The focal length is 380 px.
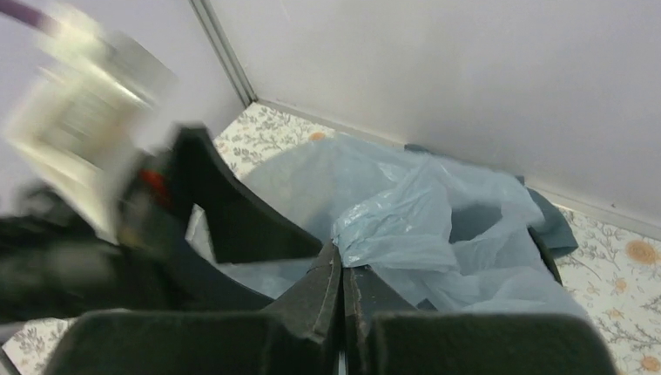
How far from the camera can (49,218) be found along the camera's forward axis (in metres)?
0.186

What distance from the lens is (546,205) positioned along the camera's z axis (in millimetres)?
572

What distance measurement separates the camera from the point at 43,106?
14.0 cm

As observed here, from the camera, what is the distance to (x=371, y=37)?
2.023 feet

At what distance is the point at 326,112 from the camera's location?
854 millimetres

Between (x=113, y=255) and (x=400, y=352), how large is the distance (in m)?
0.173

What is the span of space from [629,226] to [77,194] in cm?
69.9

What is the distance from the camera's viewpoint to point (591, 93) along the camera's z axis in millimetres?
472

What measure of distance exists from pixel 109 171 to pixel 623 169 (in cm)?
63.1

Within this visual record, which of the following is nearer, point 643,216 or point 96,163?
point 96,163

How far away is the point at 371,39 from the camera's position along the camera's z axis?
24.45 inches

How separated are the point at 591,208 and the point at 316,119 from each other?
0.571m

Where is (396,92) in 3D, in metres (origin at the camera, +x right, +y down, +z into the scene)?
(0.119, -0.169, 0.676)

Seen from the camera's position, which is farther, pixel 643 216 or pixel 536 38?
pixel 643 216

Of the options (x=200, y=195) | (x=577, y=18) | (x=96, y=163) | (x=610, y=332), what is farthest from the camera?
(x=610, y=332)

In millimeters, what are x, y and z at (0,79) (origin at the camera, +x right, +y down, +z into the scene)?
(-507, -165, 600)

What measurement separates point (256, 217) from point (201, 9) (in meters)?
0.724

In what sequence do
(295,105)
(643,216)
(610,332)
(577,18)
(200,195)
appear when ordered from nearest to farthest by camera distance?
(200,195) → (577,18) → (610,332) → (643,216) → (295,105)

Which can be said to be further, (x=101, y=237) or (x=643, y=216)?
(x=643, y=216)

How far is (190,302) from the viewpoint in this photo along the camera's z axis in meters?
0.155

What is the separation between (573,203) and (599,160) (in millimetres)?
97

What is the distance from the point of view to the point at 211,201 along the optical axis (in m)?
0.239

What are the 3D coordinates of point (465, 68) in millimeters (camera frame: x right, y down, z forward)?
(201, -176, 556)
